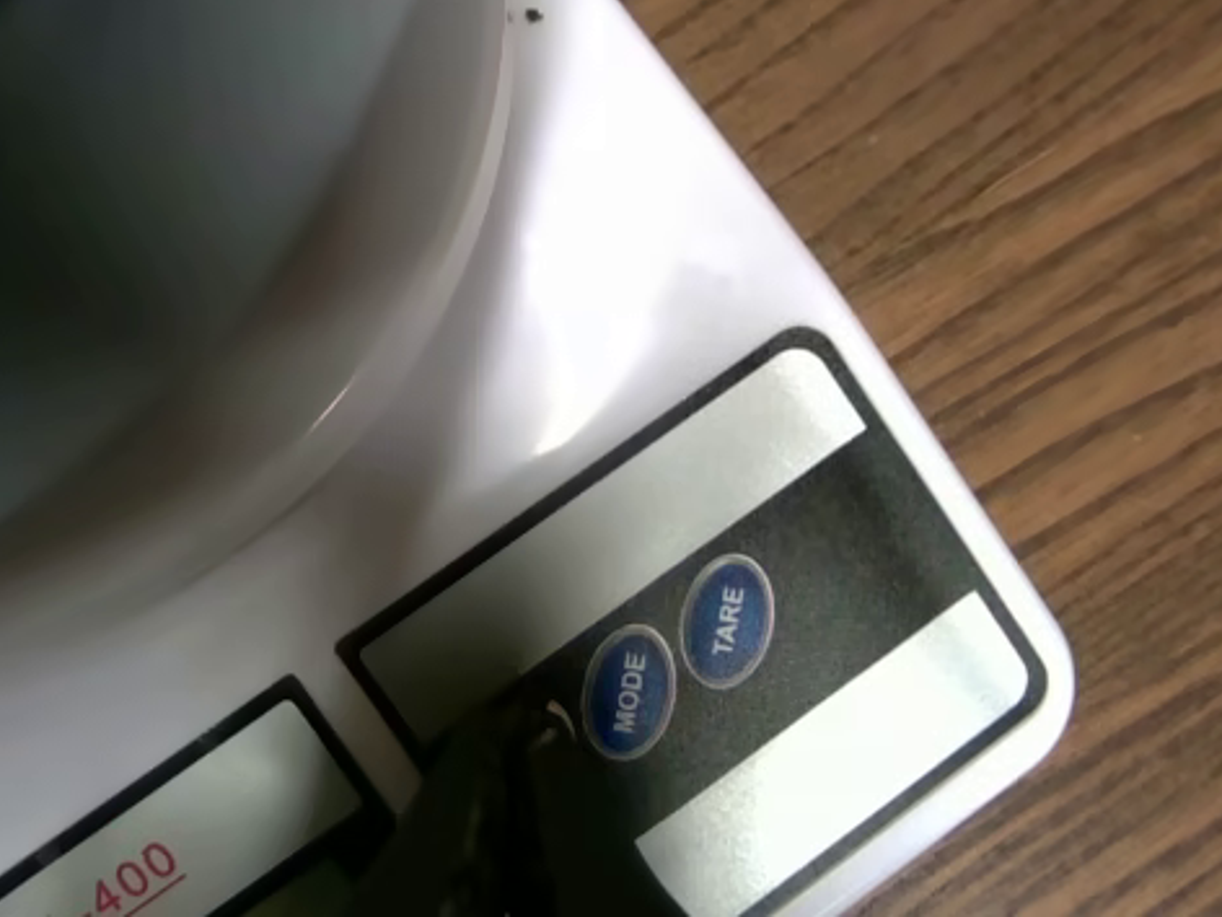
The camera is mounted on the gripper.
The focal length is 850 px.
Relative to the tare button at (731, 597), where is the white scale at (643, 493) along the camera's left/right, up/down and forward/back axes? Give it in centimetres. 1.0 left, 1.2 up, 0.1 back
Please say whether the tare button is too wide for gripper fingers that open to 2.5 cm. no
